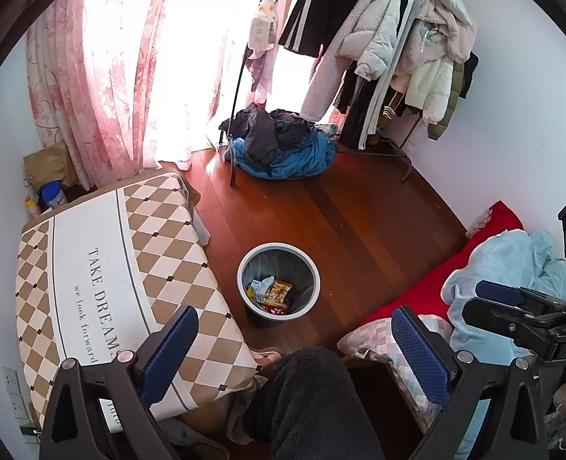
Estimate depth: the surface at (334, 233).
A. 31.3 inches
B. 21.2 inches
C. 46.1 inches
C.

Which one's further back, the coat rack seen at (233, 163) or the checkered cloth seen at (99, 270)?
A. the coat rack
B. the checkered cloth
A.

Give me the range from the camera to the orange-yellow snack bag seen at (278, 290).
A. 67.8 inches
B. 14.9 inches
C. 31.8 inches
C.

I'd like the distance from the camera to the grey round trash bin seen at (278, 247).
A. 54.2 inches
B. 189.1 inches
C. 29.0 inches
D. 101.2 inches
C.

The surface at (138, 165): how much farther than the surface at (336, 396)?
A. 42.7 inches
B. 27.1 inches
B.

